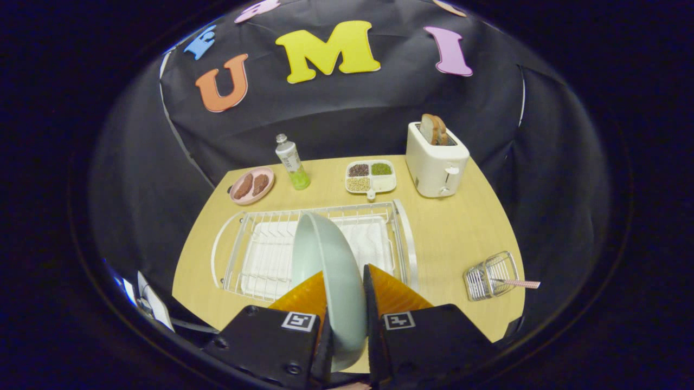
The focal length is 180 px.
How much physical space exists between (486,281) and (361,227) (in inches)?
13.01

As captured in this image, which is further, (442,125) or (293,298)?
(442,125)

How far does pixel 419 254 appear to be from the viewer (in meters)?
0.35

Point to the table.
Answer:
[450, 233]

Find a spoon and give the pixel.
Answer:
[518,283]

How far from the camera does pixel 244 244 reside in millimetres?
416

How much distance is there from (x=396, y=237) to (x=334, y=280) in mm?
325

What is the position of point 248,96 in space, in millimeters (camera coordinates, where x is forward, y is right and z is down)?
(482, -416, -477)

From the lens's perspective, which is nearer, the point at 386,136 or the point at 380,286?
the point at 380,286

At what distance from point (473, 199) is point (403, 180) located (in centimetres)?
24.3

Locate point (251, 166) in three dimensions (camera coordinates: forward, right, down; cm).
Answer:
(77.5, -51.8, -19.6)

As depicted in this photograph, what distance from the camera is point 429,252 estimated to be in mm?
355

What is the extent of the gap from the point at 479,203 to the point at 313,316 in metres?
0.56

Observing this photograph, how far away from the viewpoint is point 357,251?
1.243 feet

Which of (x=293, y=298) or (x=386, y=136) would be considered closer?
(x=293, y=298)

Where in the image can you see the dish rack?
[404, 233]

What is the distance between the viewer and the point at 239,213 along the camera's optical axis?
1.680 feet

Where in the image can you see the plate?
[325,271]

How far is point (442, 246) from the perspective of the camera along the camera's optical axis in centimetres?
35.8

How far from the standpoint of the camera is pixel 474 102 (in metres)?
0.47

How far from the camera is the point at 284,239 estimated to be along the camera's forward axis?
1.374ft
